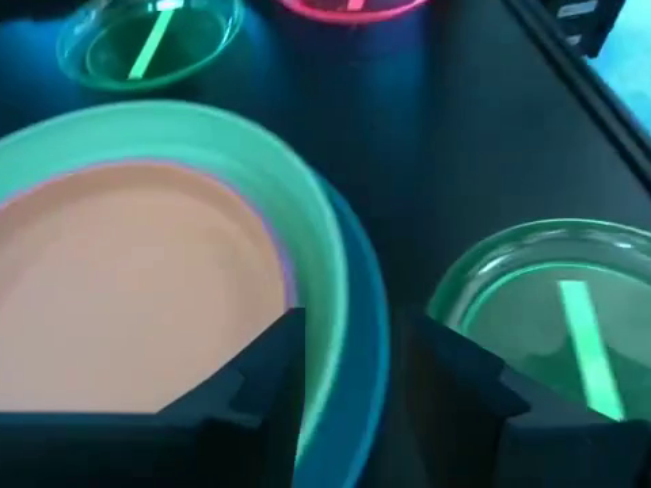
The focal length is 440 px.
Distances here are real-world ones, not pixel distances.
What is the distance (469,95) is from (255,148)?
0.547 feet

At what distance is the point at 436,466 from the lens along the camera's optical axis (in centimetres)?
8.1

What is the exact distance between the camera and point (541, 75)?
0.316m

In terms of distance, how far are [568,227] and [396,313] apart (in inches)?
3.96

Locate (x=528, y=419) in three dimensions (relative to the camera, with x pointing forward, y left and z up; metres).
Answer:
(0.057, -0.026, -0.023)

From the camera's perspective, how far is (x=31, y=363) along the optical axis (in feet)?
0.670

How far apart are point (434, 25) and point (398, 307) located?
252mm

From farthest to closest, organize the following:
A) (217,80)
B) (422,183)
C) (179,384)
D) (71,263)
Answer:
1. (217,80)
2. (422,183)
3. (71,263)
4. (179,384)

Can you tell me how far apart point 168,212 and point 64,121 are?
0.278 ft

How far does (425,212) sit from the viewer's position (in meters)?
0.259

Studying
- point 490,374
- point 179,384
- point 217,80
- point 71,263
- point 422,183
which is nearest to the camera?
point 490,374

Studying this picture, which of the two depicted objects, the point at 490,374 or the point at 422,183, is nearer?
the point at 490,374

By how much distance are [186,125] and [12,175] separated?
101 millimetres

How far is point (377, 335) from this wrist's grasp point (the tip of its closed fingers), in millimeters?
88

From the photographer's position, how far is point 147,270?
8.82 inches

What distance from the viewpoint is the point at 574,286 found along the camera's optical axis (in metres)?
0.227

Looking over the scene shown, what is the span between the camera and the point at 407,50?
0.343 m

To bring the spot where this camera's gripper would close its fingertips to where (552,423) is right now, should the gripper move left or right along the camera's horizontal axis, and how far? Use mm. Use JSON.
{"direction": "right", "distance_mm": 23}

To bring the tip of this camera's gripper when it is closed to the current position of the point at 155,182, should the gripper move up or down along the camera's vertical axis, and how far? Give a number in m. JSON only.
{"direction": "up", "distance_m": 0.053}

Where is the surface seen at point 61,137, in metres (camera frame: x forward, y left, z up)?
(0.243, 0.150, 0.060)

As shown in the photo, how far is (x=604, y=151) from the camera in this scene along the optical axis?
0.275 m

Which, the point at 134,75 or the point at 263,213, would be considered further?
the point at 134,75

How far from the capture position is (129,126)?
0.249 m

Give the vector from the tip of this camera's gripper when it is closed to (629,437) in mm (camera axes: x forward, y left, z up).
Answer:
(-70, -21, 3)

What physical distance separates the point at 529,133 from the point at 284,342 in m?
0.264

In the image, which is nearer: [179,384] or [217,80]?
[179,384]

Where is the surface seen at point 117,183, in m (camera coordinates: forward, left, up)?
(0.231, 0.112, 0.032)
